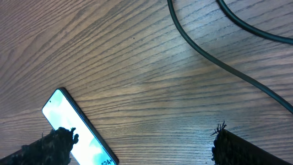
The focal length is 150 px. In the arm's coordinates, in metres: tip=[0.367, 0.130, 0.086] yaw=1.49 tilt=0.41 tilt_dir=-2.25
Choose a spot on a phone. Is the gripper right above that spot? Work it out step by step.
Phone: at (78, 130)
Spot straight below the gripper: (171, 95)
Offset right in the image ≈ -0.148 m
Offset up in the image ≈ -0.073 m
Image right, in the arm's axes = (cos(yaw), sin(yaw)) = (cos(1.49), sin(1.49)) = (0.081, 0.997)
Image up, in the arm's axes = (-sin(yaw), cos(yaw)) = (-0.997, 0.081)
Move = offset right · image right + offset up · image up = -0.148 · (0.081, 0.997) + (-0.073) · (-0.997, 0.081) = (0.061, -0.153) m
New position = tip + move = (0.367, 0.130) + (0.061, -0.153) = (0.428, -0.023) m
Length of the move = √(0.061² + (-0.153)²) = 0.165 m
Lined up (within 0.02 m)? 0.165 ≥ 0.02, so no
